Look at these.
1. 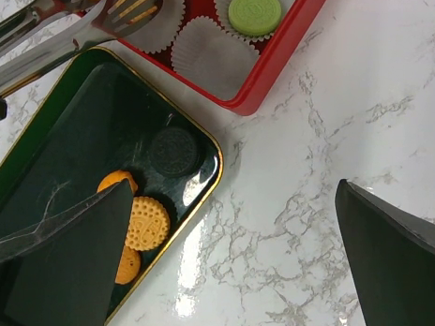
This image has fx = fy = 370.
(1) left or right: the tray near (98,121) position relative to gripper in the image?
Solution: Left
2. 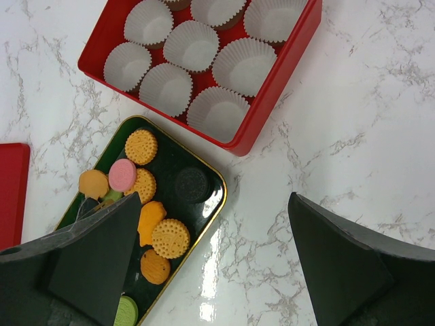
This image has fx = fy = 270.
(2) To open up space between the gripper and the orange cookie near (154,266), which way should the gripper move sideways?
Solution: Right
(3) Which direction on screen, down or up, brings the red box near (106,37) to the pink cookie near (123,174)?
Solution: Down
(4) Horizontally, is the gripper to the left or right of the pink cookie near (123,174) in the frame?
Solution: Right
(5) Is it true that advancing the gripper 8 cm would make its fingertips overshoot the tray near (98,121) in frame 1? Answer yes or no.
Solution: No
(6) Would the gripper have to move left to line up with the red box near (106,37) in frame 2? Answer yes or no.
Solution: Yes
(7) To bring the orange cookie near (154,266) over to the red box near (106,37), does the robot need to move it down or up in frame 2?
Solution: Up
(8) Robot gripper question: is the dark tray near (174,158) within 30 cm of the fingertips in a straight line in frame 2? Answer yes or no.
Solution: Yes
